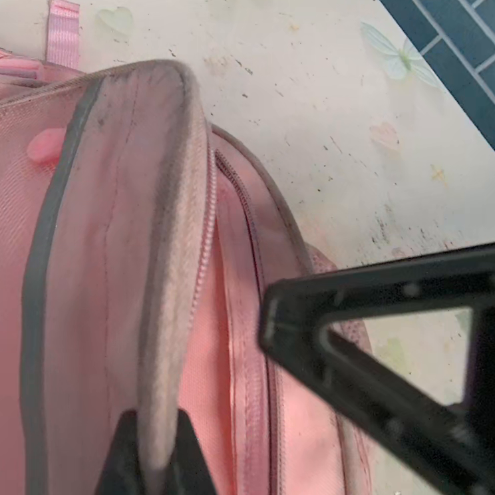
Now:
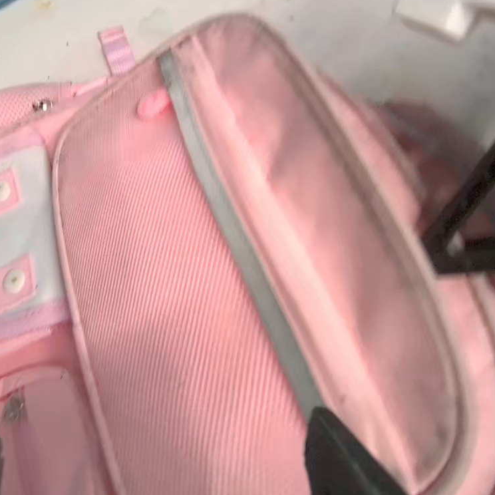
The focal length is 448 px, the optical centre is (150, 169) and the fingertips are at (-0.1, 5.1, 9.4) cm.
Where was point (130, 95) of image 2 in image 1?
[40, 115]
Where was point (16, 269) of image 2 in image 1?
out of view
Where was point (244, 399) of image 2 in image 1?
out of view
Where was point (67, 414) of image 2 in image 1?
out of view
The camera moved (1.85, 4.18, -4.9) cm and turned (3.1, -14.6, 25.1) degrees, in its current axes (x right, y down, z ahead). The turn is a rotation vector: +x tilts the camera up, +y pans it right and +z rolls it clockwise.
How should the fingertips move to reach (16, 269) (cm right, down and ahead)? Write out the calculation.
In image 1: out of view, so can't triangulate
Estimated depth: about 27.1 cm
Right of the camera: about -8.1 cm
Down from the camera: about 5.6 cm
Offset = (right, down, depth) - fingertips = (-8.1, 5.6, 27.1) - (-0.1, 5.1, 9.4) = (-8.0, 0.5, 17.7) cm
Between the fingers? no
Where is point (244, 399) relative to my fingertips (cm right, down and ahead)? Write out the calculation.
In image 1: out of view, so can't triangulate
Estimated depth: about 18.4 cm
Right of the camera: about 3.9 cm
Down from the camera: about 8.8 cm
Offset = (right, down, depth) - fingertips = (3.9, 8.8, 18.4) - (-0.1, 5.1, 9.4) = (4.0, 3.7, 9.0) cm
Between the fingers? no
